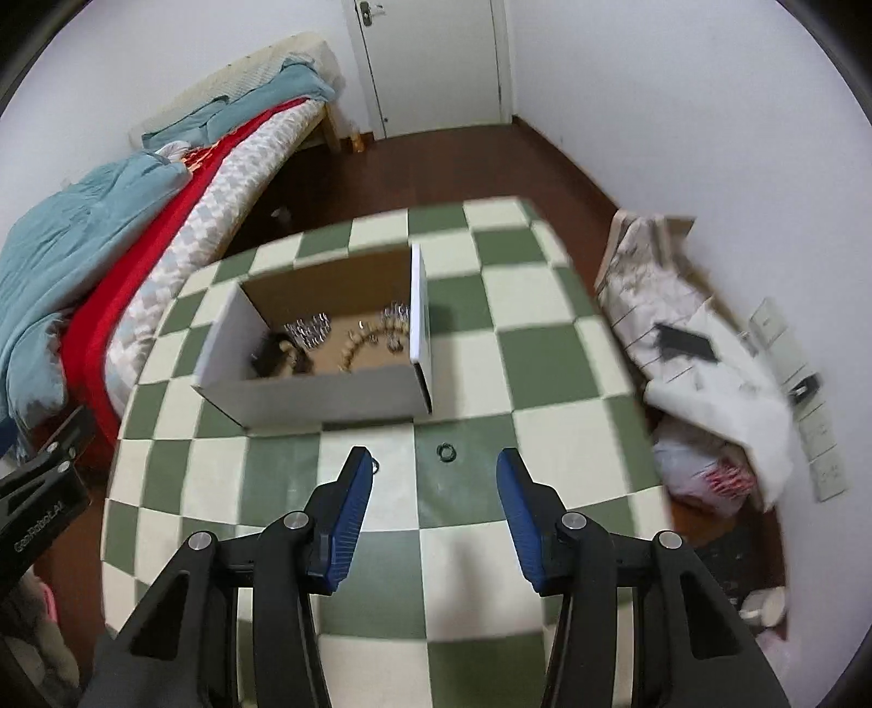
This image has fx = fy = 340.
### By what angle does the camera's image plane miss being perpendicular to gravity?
36°

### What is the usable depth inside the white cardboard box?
2.7 in

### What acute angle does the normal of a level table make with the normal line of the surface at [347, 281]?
86°

